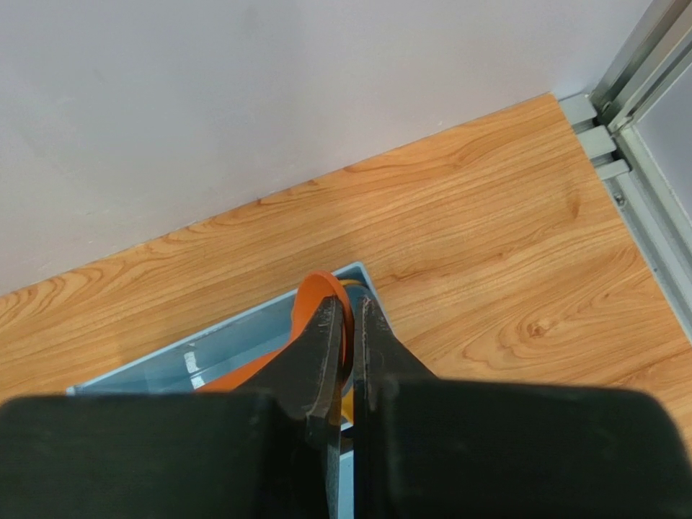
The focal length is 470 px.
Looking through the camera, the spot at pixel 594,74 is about 13 inches away.
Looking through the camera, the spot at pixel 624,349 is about 11 inches away.
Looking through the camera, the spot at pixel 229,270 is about 13 inches away.
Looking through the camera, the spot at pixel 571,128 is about 13 inches away.
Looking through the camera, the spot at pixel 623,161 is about 13 inches away.
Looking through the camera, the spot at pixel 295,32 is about 8 inches away.
